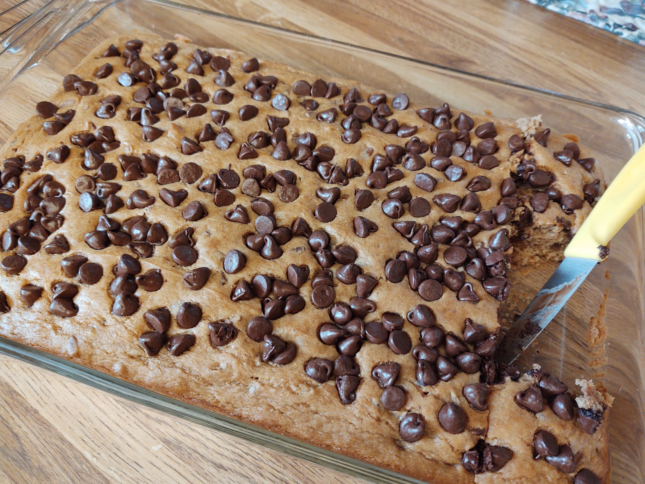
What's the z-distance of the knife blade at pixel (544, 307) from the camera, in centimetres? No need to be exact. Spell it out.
Thirty centimetres
